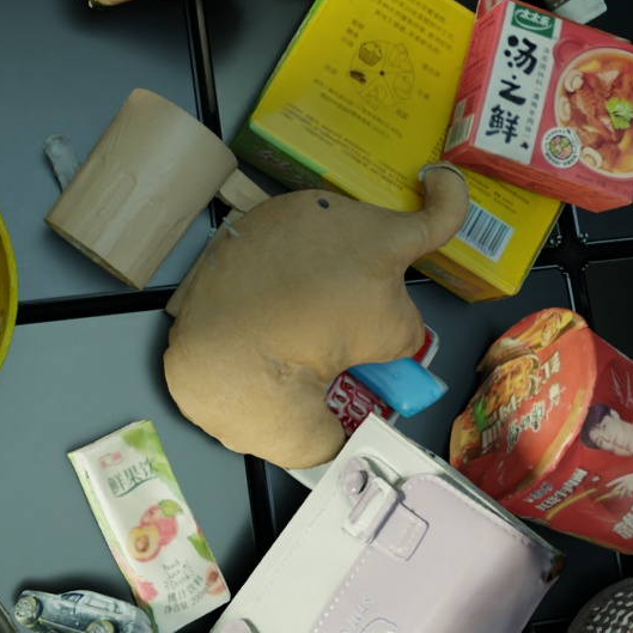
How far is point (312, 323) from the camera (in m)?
0.638
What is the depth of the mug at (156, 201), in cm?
71.1
